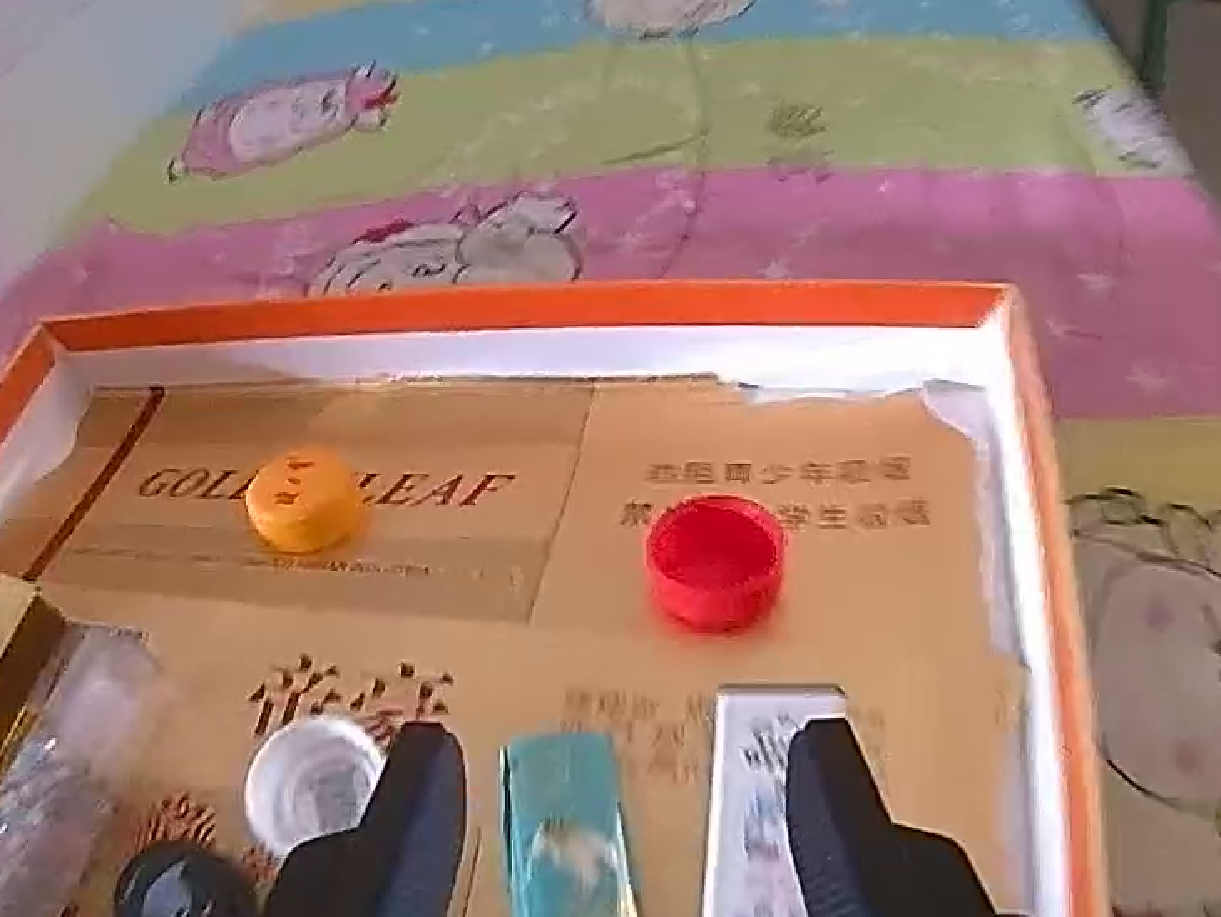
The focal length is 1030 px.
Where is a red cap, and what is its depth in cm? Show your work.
Position in the image: (716, 559)
Edge pixels: (643, 566), (785, 566)
Apparent size = 785 - 643 = 142 px
Physical size ≈ 3.1 cm
Depth = focal length × physical size / apparent size = 1030 × 3.1 / 142 = 22.5 cm
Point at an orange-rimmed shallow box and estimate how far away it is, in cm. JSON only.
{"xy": [1047, 484], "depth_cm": 19.8}
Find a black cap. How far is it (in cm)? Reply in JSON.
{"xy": [178, 897], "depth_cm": 17.7}
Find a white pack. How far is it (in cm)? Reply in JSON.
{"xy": [758, 906], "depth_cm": 16.5}
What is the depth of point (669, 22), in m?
0.468
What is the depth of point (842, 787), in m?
0.105
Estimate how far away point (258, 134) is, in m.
0.451
